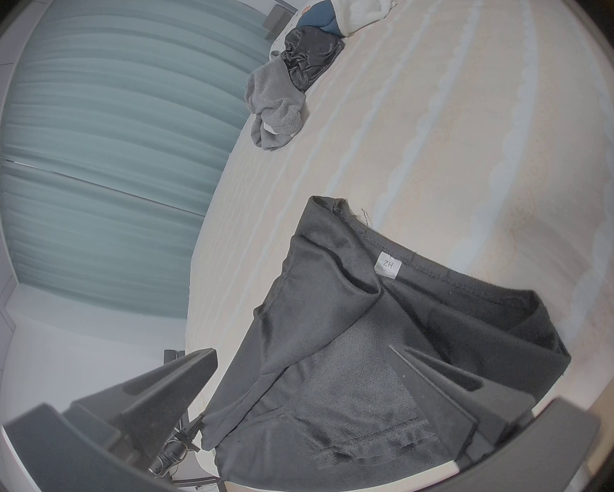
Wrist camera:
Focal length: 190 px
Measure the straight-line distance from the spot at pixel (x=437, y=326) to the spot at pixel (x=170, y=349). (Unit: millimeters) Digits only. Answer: 2763
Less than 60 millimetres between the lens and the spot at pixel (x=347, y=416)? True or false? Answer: false
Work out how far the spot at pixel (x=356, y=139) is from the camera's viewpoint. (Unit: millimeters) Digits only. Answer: 202
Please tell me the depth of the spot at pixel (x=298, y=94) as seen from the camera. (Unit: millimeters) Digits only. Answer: 347
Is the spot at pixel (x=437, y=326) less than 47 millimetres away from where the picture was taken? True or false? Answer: false
